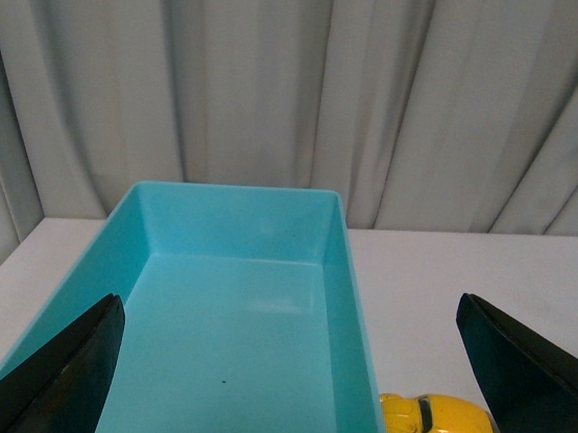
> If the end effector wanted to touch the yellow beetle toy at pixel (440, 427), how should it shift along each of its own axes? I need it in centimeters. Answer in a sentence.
The TCP reaches the yellow beetle toy at pixel (440, 427) after a tool-frame translation of 13.1cm to the right, 21.4cm down and 10.2cm forward.
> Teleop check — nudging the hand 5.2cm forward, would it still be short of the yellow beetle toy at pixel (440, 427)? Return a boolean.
True
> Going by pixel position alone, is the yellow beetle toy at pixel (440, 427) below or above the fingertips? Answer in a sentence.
The yellow beetle toy at pixel (440, 427) appears below the fingertips in the image.
